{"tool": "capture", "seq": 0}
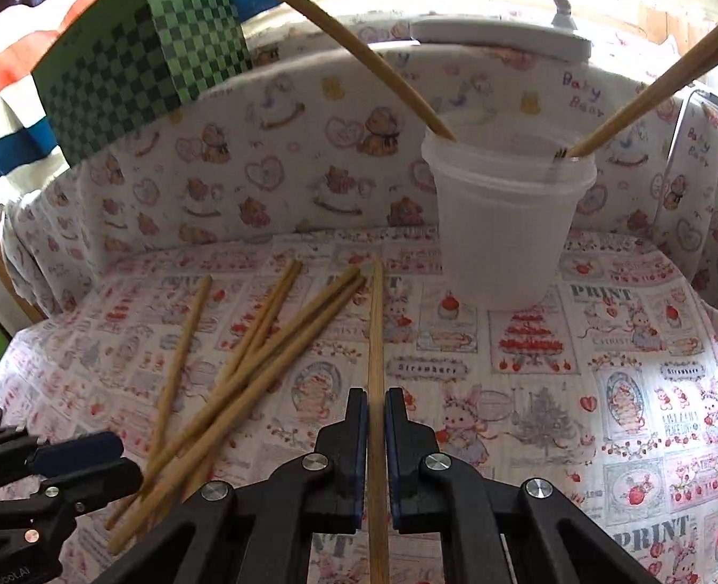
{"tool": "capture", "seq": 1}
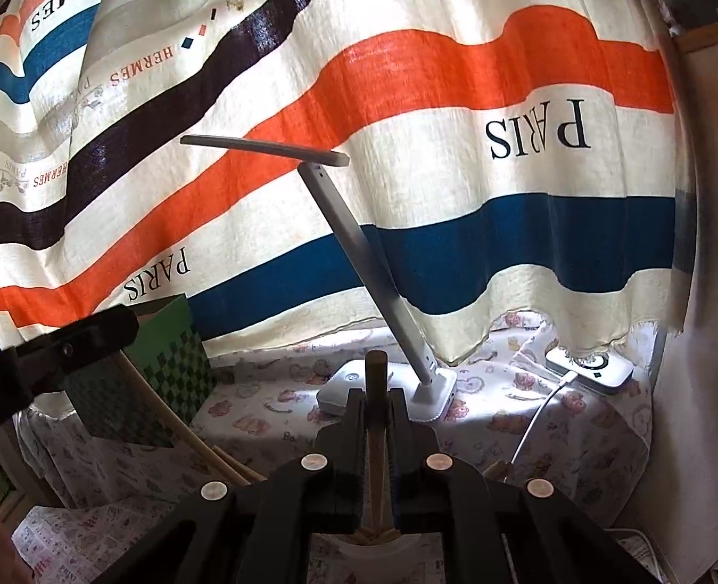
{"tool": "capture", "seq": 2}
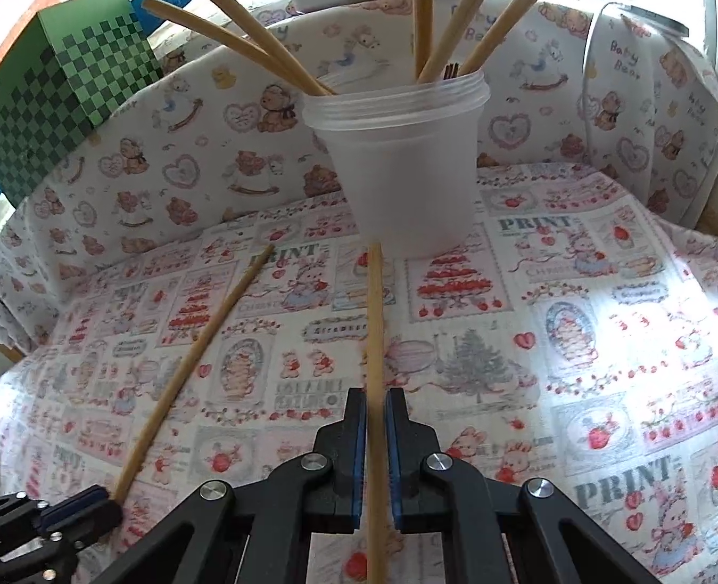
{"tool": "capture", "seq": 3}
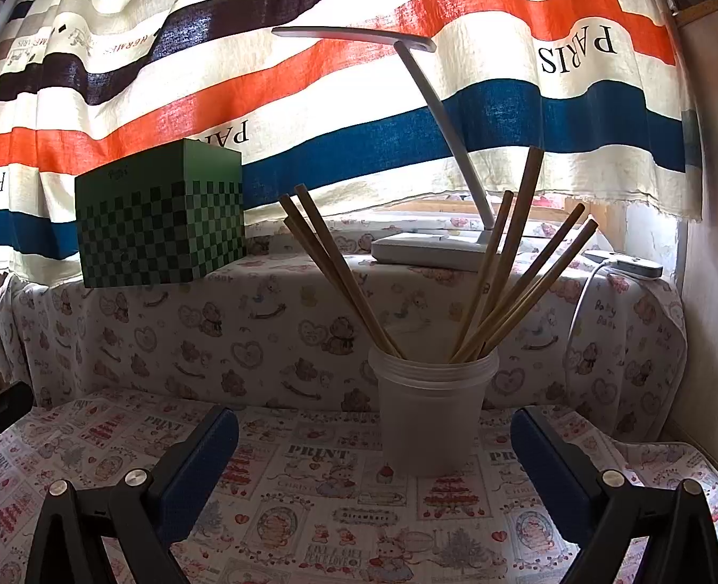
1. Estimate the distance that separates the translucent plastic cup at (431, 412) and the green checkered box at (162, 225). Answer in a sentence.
A string stretched from the translucent plastic cup at (431, 412) to the green checkered box at (162, 225) would measure 10.9 in.
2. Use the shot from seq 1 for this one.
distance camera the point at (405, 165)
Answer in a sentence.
The estimated depth of the point at (405, 165) from the camera is 8.1 in.
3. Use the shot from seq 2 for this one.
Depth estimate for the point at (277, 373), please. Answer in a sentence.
The point at (277, 373) lies at roughly 6.4 in from the camera.
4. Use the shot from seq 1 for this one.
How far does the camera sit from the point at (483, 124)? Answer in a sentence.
Relative to the camera, the point at (483, 124) sits at a depth of 9.2 in.
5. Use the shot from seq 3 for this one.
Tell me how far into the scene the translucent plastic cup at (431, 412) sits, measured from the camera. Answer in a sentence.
Seen from the camera, the translucent plastic cup at (431, 412) lies at a depth of 8.0 in.
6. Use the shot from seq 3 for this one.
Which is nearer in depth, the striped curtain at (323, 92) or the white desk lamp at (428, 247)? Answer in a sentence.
In the depth comparison of the striped curtain at (323, 92) and the white desk lamp at (428, 247), the closer one is the white desk lamp.
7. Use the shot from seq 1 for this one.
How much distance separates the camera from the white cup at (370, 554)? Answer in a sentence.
The range from the camera to the white cup at (370, 554) is 7.9 in.
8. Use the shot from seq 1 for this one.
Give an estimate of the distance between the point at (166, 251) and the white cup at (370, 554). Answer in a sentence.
distance from the point at (166, 251) to the white cup at (370, 554) is roughly 16.8 in
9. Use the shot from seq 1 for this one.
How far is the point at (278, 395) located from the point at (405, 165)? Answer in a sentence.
Between the point at (278, 395) and the point at (405, 165), the distance is 11.3 in.
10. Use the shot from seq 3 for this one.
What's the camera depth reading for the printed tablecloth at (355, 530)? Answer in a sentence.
From the look of it, the printed tablecloth at (355, 530) is 6.9 in from the camera.
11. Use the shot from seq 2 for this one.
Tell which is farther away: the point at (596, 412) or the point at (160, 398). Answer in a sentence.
Comparing how far the point at (596, 412) and the point at (160, 398) are from the camera, the farther is the point at (160, 398).
